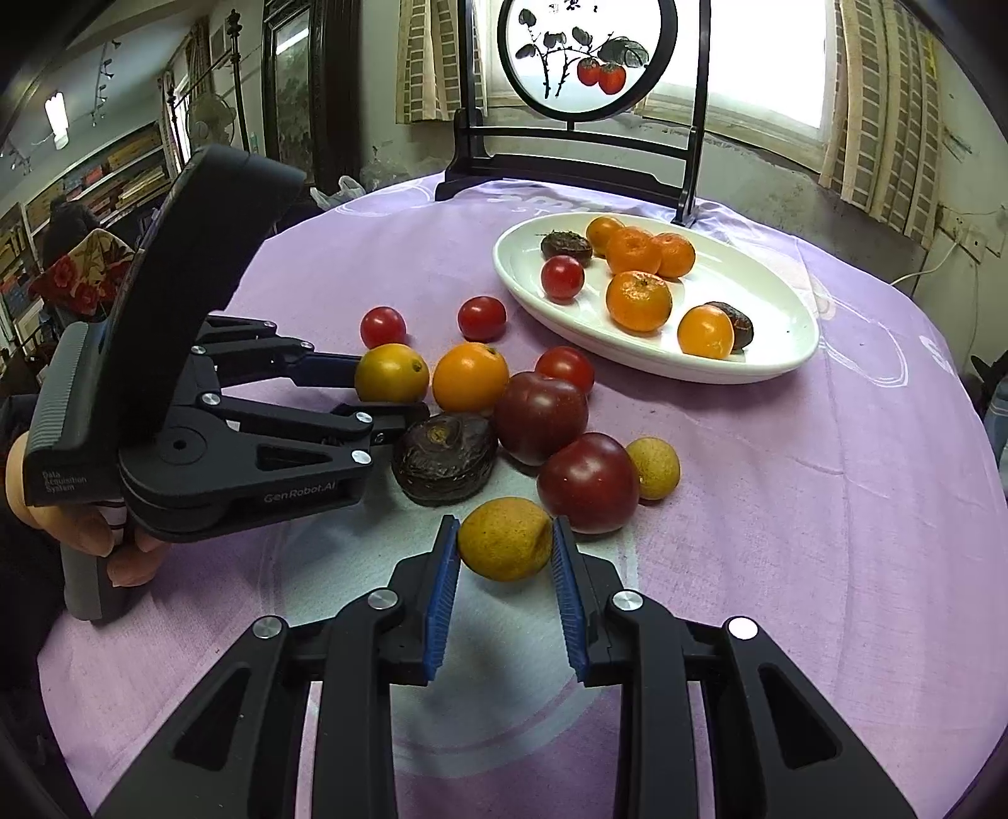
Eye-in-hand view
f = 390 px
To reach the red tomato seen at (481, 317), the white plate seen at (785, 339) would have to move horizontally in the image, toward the left.
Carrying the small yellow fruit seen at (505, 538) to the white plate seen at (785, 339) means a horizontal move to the right in the frame.
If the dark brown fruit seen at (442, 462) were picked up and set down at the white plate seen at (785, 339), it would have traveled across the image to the right.
